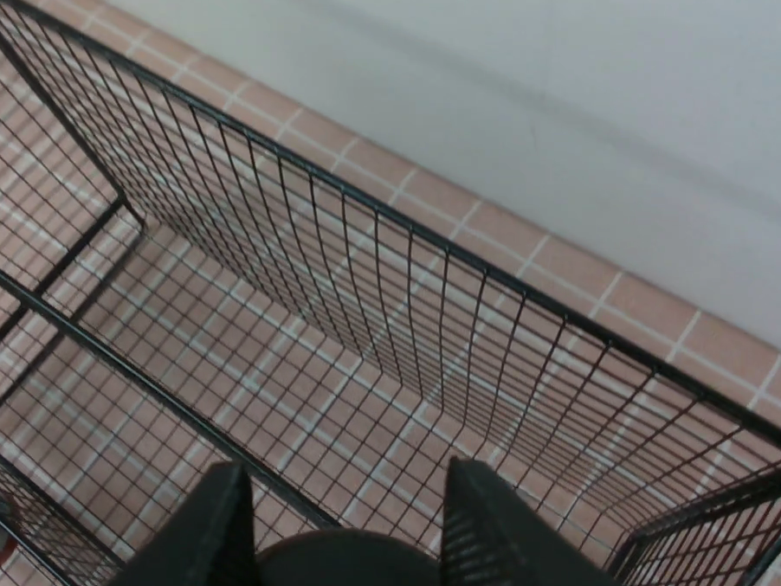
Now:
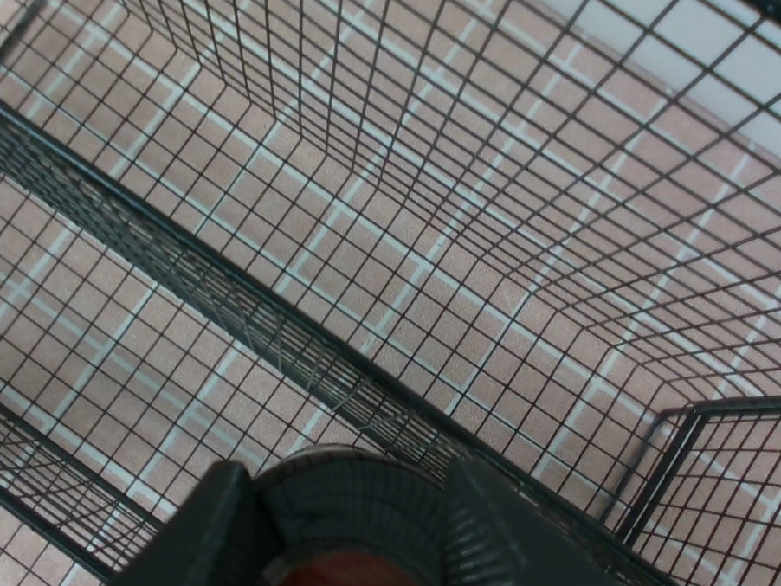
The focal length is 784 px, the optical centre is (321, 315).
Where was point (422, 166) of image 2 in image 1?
[406, 343]
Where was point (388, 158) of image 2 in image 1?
[378, 338]
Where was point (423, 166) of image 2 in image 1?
[407, 343]
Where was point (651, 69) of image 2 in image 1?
[585, 263]
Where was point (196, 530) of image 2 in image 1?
on the gripper
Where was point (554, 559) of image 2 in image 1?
on the gripper
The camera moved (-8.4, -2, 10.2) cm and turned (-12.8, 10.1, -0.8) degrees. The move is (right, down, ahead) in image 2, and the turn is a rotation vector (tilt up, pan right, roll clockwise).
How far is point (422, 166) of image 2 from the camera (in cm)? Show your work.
In image 1: (406, 343)
Lens distortion: small
Corrected for the turn = (406, 343) rotated by (12.8, -10.1, 0.8) degrees = (268, 166)
Disparity in x = 268 - 422 = -154 px
Pixels from centre = 268 - 321 = -53 px
Depth = (focal length · move right - pixels from centre · move ahead) / disparity = (784 · (-8.4) - (-53) · 10.2) / (-154) = (-6585.6 - (-540.6)) / (-154) = -6045 / (-154) = 39.3 cm
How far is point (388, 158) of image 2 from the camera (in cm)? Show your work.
In image 1: (378, 338)
Lens distortion: small
Corrected for the turn = (378, 338) rotated by (12.8, -10.1, 0.8) degrees = (240, 160)
Disparity in x = 240 - 388 = -148 px
Pixels from centre = 240 - 321 = -81 px
Depth = (focal length · move right - pixels from centre · move ahead) / disparity = (784 · (-8.4) - (-81) · 10.2) / (-148) = (-6585.6 - (-826.2)) / (-148) = -5759.4 / (-148) = 38.9 cm
